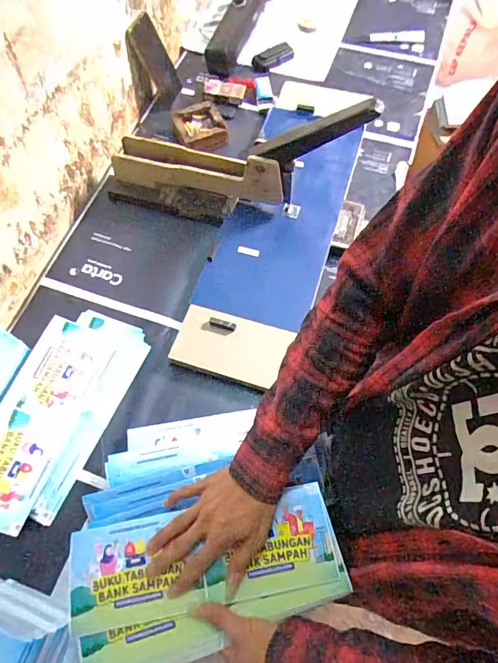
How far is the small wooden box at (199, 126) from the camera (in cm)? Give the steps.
Edges: (177, 138), (224, 120)
Physical span ≈ 11.0 cm
Apparent span = √((224 − 177)² + (138 − 120)²) = 50 px
Focal length ≈ 410 px
Depth = focal length × physical span / apparent span = 410 × 11.0 / 50 = 90.2 cm
